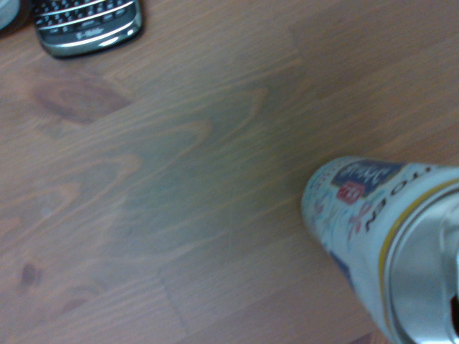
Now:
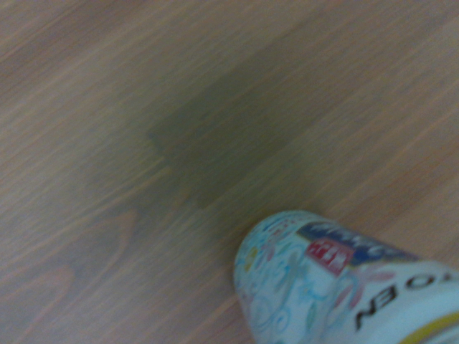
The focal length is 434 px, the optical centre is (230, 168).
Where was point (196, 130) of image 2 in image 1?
[330, 32]
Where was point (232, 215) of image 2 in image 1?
[343, 109]
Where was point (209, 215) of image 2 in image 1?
[325, 105]
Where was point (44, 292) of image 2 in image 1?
[187, 136]
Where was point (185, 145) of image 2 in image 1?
[317, 43]
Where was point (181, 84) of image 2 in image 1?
out of view
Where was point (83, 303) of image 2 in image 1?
[214, 152]
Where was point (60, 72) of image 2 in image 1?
out of view
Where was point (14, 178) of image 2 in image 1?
[182, 43]
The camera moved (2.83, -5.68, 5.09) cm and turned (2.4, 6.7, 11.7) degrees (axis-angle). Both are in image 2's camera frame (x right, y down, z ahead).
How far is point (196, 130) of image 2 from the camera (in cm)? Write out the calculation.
In image 1: (330, 32)
Lens distortion: small
Corrected for the turn = (330, 32) rotated by (-2.4, -6.7, -11.7) degrees = (250, 42)
Shift in y = 42 - 130 = -88 px
Pixels from centre = 42 - 168 = -126 px
Depth = (focal length * move down - pixels from centre * move ahead) / shift = (434 * (-5.68) - (-126) * 5.09) / (-88) = (-2465.12 - (-641.34)) / (-88) = -1823.78 / (-88) = 20.7 cm
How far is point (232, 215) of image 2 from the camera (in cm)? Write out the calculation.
In image 1: (343, 109)
Lens distortion: small
Corrected for the turn = (343, 109) rotated by (-2.4, -6.7, -11.7) degrees = (278, 112)
Shift in y = 112 - 215 = -103 px
Pixels from centre = 112 - 168 = -56 px
Depth = (focal length * move down - pixels from centre * move ahead) / shift = (434 * (-5.68) - (-56) * 5.09) / (-103) = (-2465.12 - (-285.04)) / (-103) = -2180.08 / (-103) = 21.2 cm
